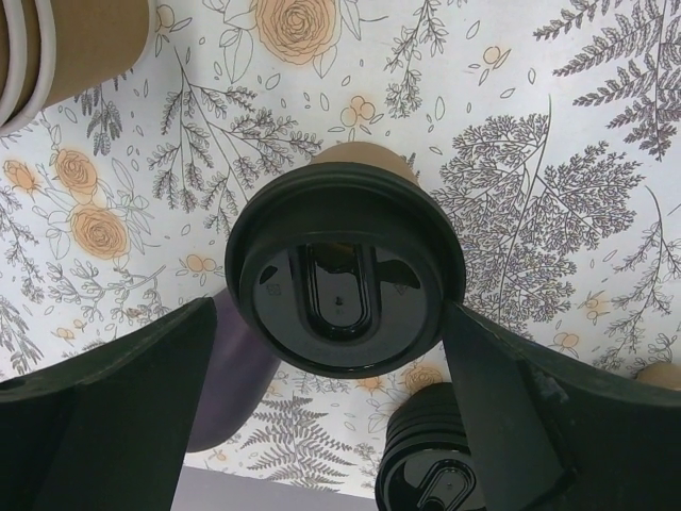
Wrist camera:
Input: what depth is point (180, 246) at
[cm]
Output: 26.7 centimetres
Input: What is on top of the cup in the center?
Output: Lid
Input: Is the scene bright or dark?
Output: Bright
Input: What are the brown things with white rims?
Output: They are stacked paper cups.
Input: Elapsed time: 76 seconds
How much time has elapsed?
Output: 76 seconds have elapsed.
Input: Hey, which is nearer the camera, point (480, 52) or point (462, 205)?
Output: Point (480, 52)
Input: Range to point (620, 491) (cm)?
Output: 6.2 centimetres
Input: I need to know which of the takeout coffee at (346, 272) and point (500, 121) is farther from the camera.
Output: Point (500, 121)
